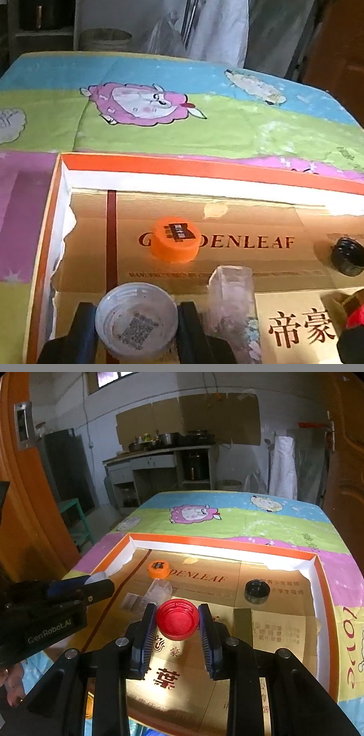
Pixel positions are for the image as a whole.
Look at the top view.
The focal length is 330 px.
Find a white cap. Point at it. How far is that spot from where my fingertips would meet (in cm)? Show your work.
Where the fingertips would meet: pixel (137, 312), depth ~ 13.1 cm
White cap: pixel (137, 327), depth ~ 11.5 cm
Ahead = object depth - fingertip depth = 11.5 - 13.1 = -1.6 cm
Right of the fingertips ~ 0.0 cm
Down from the fingertips ~ 0.1 cm
Total distance = sqrt(ahead**2 + right**2 + down**2) = sqrt((-1.6)**2 + 0.0**2 + 0.1**2) = 1.6 cm
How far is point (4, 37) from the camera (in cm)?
136.2
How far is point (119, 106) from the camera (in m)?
0.33
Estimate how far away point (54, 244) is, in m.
0.19
